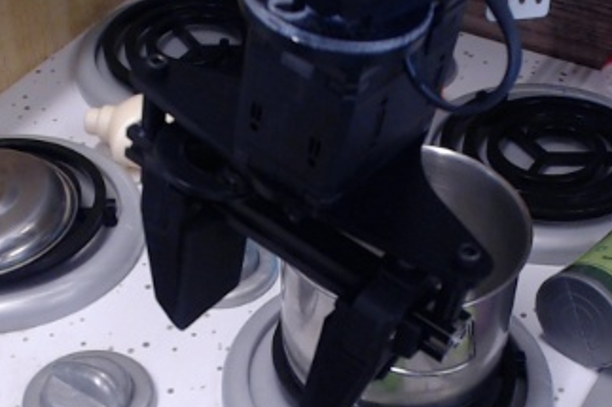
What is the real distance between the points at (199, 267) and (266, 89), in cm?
7.2
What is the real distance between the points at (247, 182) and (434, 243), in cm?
5.7
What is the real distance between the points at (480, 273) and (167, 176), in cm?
8.1
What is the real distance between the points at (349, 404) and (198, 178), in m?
0.067
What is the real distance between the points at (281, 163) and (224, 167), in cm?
3.6
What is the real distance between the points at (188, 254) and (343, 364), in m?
0.054
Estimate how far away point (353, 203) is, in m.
0.259
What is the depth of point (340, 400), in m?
0.284
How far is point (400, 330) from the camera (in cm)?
27.0
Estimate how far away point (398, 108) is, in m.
0.259
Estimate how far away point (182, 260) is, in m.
0.296
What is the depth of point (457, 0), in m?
0.252
